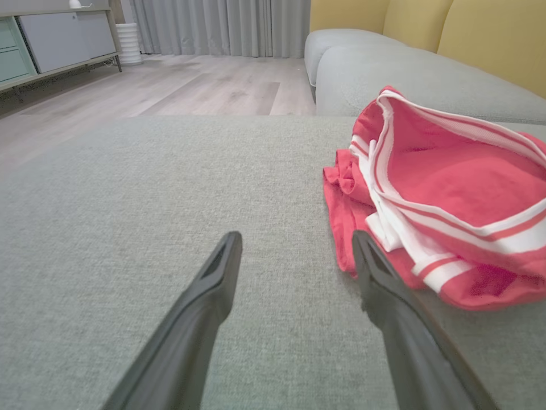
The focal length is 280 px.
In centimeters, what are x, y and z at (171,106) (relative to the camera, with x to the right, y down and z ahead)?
(-60.3, -58.6, 173.0)

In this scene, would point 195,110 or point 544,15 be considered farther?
point 195,110

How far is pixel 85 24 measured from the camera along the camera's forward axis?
84.07 inches

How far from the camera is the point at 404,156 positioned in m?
0.21

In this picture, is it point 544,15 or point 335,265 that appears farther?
point 544,15

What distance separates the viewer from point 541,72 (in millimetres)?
720

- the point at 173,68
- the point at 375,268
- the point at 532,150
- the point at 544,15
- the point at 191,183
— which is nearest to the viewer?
the point at 375,268

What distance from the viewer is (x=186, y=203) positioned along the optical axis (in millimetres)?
228

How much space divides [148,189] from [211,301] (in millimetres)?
198

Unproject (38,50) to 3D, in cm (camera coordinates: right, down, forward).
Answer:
(-143.2, -94.7, 177.3)

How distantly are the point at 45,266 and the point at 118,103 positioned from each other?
192.6cm

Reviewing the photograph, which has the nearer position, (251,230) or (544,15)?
(251,230)

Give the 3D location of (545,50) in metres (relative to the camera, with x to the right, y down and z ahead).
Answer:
(0.770, -0.443, 0.710)

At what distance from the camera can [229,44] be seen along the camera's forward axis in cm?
337.0

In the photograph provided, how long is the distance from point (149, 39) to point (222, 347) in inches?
162.47

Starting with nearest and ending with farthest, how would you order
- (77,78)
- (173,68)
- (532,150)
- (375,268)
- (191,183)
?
(375,268) < (532,150) < (191,183) < (77,78) < (173,68)

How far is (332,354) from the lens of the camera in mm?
132

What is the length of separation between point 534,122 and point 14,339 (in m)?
0.85

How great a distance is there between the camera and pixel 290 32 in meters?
3.21

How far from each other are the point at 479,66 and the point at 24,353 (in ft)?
4.65

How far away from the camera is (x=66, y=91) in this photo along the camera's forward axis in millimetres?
2060

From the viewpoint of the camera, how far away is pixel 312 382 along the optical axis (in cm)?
12.3

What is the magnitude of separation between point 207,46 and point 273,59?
841 mm
